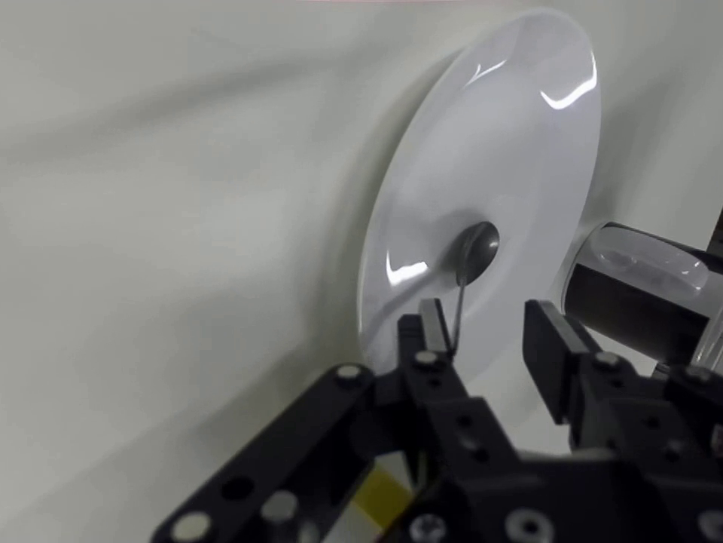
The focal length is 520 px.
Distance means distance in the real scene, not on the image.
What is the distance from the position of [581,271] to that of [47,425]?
34.9 centimetres

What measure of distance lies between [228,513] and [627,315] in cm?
35.2

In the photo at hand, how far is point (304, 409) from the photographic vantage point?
4.22 inches

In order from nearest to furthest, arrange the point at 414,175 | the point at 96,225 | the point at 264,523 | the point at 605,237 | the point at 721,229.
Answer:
the point at 264,523 → the point at 96,225 → the point at 414,175 → the point at 605,237 → the point at 721,229

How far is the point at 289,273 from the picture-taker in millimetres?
186

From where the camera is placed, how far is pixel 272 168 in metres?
0.16

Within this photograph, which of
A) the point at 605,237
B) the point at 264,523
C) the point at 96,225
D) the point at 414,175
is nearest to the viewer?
the point at 264,523

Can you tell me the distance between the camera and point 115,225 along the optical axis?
0.446ft

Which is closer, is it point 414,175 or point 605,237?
point 414,175

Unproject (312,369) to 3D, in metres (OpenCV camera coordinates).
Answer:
(-0.020, 0.041, 0.216)

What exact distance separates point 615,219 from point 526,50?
0.26 meters

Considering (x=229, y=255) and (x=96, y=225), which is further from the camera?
(x=229, y=255)

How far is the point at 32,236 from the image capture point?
4.86 inches

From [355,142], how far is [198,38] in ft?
0.22

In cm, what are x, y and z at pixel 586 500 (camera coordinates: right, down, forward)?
(3.6, 3.7, 8.1)

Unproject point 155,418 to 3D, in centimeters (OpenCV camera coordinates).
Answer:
(-6.6, 4.8, 17.0)

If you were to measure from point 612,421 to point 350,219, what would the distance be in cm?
12.3

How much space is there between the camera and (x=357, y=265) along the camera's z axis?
0.690ft

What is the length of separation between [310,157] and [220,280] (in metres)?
0.05

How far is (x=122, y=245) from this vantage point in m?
0.14

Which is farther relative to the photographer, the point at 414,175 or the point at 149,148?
the point at 414,175

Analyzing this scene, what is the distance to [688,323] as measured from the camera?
0.33m

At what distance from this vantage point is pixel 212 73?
13.8 cm
